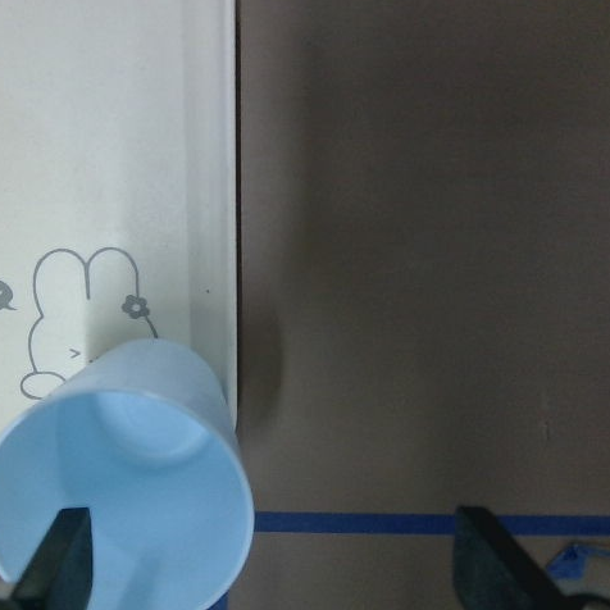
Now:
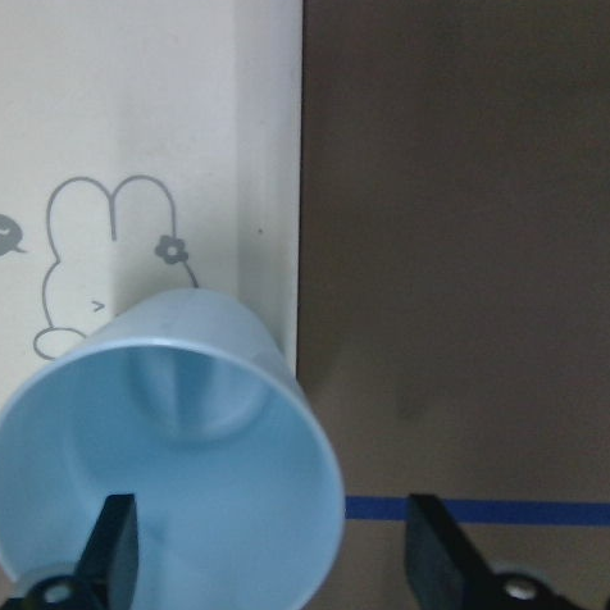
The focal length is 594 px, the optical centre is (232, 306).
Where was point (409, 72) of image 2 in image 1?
[321, 167]
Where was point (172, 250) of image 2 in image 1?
[136, 307]
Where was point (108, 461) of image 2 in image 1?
[81, 482]
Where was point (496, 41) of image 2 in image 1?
[388, 144]
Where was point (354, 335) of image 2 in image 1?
[287, 375]
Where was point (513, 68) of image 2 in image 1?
[402, 164]
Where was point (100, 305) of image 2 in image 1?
[77, 353]
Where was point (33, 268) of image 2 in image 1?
[22, 322]
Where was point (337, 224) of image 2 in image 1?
[270, 286]
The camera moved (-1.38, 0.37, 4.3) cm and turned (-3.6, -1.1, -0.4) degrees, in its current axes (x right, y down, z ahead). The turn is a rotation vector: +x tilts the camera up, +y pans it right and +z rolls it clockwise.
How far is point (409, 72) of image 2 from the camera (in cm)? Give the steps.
In image 1: (321, 167)
Lens distortion: small
With the camera's turn undone = (321, 167) rotated by (3.6, 1.1, 0.4) degrees = (335, 127)
Shift in x = 335 - 409 = -74 px
Pixels from centre = 335 - 232 = 103 px
Depth = (focal length · move right - pixels from centre · move ahead) / shift = (594 · (-1.38) - 103 · 4.3) / (-74) = (-819.72 - 442.9) / (-74) = -1262.62 / (-74) = 17.1 cm
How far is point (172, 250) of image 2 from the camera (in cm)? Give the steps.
In image 1: (136, 307)
Lens distortion: small
With the camera's turn undone = (136, 307) rotated by (3.6, 1.1, 0.4) degrees = (148, 269)
Shift in x = 148 - 172 = -24 px
Pixels from centre = 148 - 232 = -84 px
Depth = (focal length · move right - pixels from centre · move ahead) / shift = (594 · (-1.38) - (-84) · 4.3) / (-24) = (-819.72 - (-361.2)) / (-24) = -458.52 / (-24) = 19.1 cm
